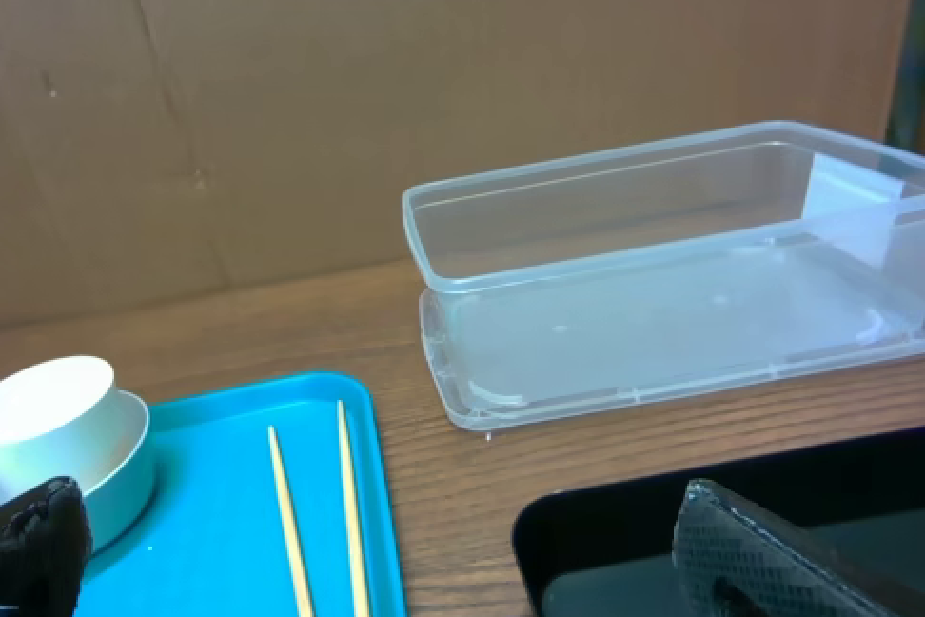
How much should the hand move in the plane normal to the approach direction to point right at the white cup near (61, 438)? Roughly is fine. Left 16 centimeters and down 13 centimeters.
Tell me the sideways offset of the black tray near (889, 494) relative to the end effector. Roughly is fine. Right 23 centimeters.
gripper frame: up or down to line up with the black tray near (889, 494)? Down.
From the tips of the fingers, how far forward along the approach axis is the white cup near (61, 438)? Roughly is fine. 18 centimeters.
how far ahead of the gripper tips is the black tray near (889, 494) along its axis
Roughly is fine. 14 centimeters.
